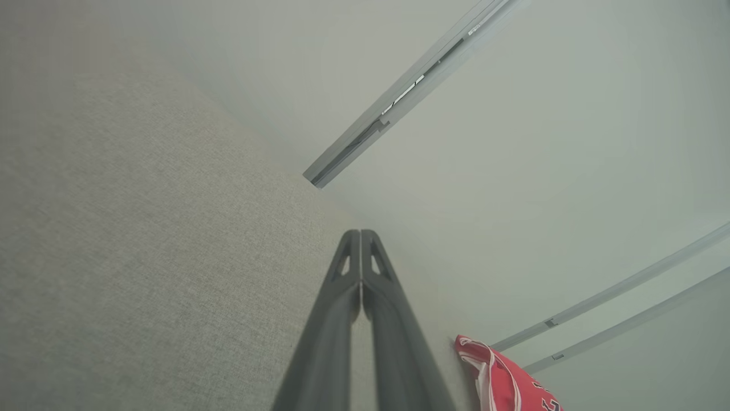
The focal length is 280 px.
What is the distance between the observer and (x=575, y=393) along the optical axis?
0.954 meters

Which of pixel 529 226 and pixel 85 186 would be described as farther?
pixel 529 226

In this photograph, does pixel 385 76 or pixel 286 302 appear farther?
pixel 385 76

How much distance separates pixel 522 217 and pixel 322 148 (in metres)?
0.643

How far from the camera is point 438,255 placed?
0.931m

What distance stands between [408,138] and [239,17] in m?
0.466

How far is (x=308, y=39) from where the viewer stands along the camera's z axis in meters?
0.604

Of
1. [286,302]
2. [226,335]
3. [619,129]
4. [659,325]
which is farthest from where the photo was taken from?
[659,325]

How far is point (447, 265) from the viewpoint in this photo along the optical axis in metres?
0.953

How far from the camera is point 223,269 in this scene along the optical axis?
22.2cm

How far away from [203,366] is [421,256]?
813 mm

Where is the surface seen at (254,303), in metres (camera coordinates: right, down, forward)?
(-0.091, 0.070, 0.225)

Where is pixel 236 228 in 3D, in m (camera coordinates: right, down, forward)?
(-0.121, 0.010, 0.257)

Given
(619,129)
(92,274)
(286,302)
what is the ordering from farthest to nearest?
(619,129) > (286,302) > (92,274)

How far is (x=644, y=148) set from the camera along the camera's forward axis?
0.755m

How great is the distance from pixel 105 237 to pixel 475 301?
3.576ft

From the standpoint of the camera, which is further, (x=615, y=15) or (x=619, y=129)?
(x=619, y=129)

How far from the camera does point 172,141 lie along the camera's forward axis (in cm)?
26.4

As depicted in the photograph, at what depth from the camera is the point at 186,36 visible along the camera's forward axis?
1.932 feet

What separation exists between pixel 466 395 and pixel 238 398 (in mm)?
361

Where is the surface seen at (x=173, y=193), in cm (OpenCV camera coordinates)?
(-16.0, -2.0, 22.8)

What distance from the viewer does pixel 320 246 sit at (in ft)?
1.129

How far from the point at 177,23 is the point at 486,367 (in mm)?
899
